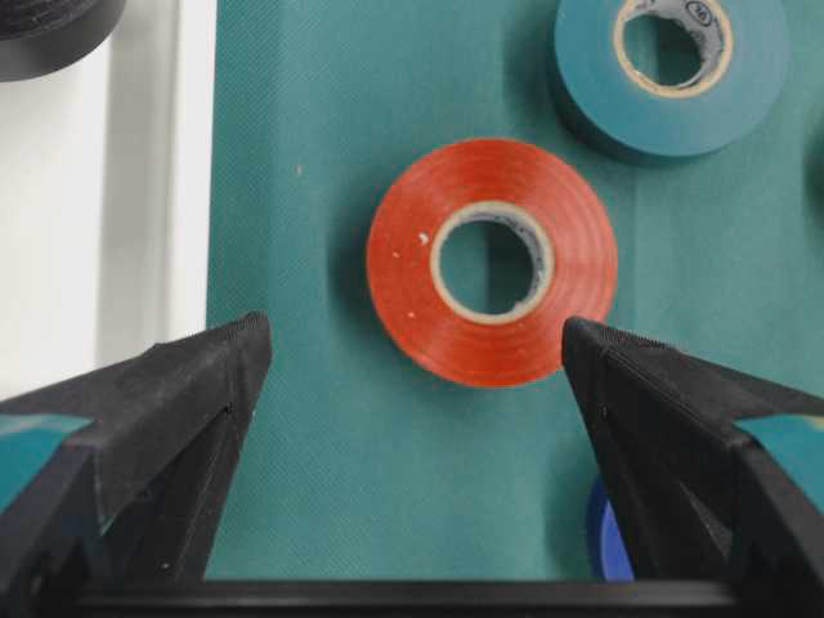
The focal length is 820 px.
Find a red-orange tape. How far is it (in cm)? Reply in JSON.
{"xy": [505, 180], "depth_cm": 24.4}
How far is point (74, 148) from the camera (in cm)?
25.5
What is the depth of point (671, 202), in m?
0.264
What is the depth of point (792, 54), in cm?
27.0
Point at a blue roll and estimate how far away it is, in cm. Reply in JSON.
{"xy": [636, 116], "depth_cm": 24.9}
